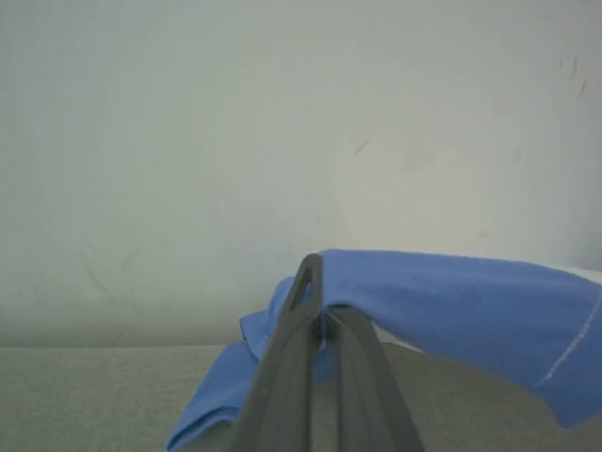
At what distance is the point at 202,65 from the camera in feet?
0.706

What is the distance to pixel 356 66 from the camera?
212 mm

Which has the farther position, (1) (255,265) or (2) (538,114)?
(1) (255,265)

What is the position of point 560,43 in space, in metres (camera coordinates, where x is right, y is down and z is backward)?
(0.186, -0.132, -0.194)

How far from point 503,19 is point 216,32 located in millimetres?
193

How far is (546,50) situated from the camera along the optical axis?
19.8cm

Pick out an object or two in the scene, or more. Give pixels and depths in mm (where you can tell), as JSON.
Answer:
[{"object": "garment", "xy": [466, 307]}, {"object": "pale wall", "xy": [335, 125], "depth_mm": 238}]

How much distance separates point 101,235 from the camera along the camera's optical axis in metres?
0.308

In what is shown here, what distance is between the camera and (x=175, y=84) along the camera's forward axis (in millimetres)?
223

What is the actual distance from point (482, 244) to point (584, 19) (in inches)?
8.18

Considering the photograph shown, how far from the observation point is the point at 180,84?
22.3 centimetres

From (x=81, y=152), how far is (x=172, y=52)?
0.115 metres

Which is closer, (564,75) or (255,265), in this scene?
(564,75)

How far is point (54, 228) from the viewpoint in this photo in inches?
11.99

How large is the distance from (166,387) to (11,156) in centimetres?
22.3

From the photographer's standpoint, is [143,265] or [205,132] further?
[143,265]

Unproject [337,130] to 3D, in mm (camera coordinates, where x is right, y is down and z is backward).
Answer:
(28, -75, -240)

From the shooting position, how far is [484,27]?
7.57 inches
